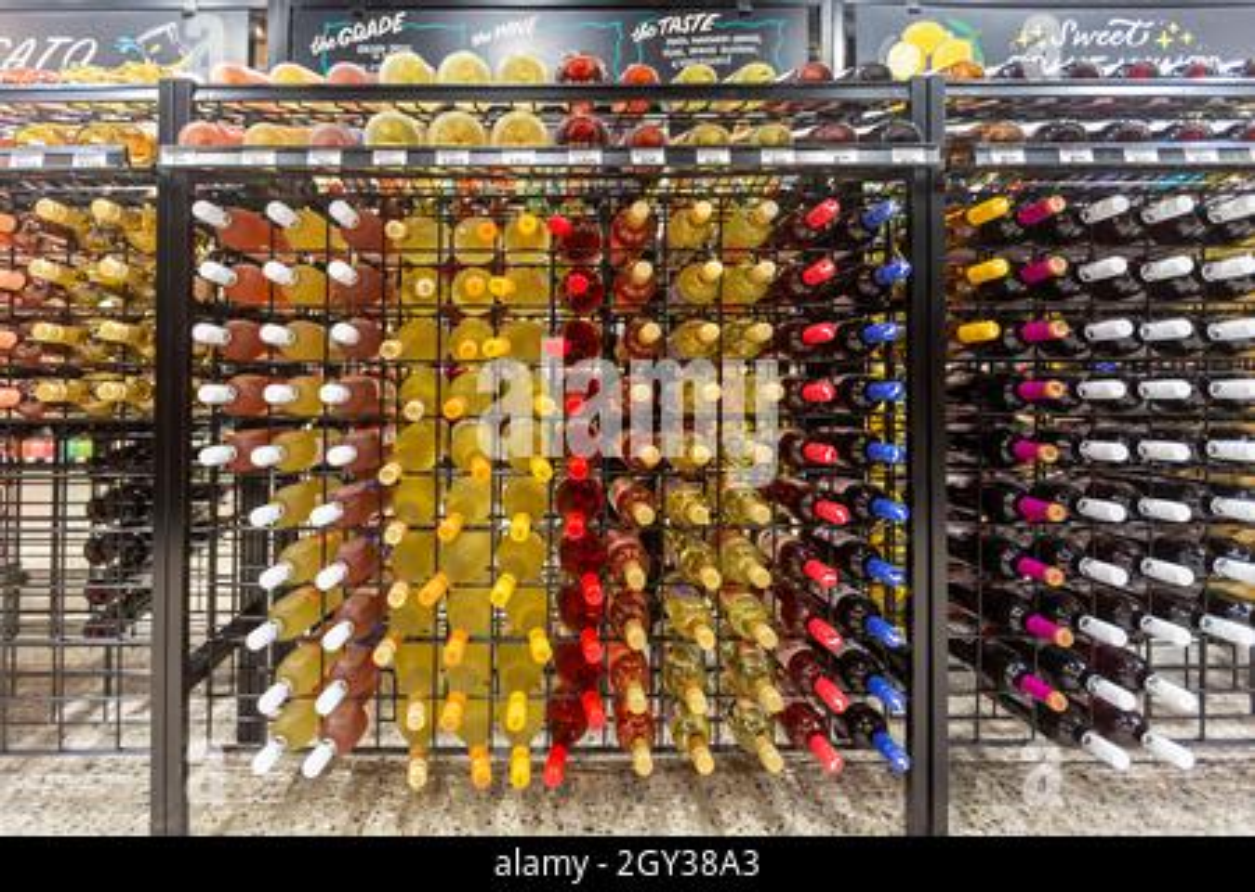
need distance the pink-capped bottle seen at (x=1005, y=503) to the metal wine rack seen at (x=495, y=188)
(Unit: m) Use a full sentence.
The 3D distance between the pink-capped bottle seen at (x=1005, y=503) and the metal wine rack seen at (x=495, y=188) comes to 0.95 meters.

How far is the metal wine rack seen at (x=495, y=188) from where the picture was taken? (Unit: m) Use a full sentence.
Looking through the camera, the metal wine rack seen at (x=495, y=188) is about 1.40 meters away.

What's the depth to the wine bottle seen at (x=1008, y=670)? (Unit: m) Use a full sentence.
From the lens, the wine bottle seen at (x=1008, y=670) is about 1.37 meters away.

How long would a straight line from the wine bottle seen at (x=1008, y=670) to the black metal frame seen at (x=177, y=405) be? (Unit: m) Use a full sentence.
A string stretched from the wine bottle seen at (x=1008, y=670) to the black metal frame seen at (x=177, y=405) would measure 1.34 meters.

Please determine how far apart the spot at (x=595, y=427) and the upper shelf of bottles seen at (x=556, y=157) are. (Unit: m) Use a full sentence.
The vector from the spot at (x=595, y=427) to the upper shelf of bottles seen at (x=556, y=157) has a length of 0.40 meters.

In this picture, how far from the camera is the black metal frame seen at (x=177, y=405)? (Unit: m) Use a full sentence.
The camera is separated from the black metal frame seen at (x=177, y=405) by 1.32 meters.

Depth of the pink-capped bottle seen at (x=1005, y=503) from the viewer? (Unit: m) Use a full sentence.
Looking through the camera, the pink-capped bottle seen at (x=1005, y=503) is about 1.39 meters away.

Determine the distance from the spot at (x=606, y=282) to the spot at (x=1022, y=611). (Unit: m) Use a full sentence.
The 3D distance between the spot at (x=606, y=282) and the spot at (x=1022, y=611) comes to 0.83 meters.

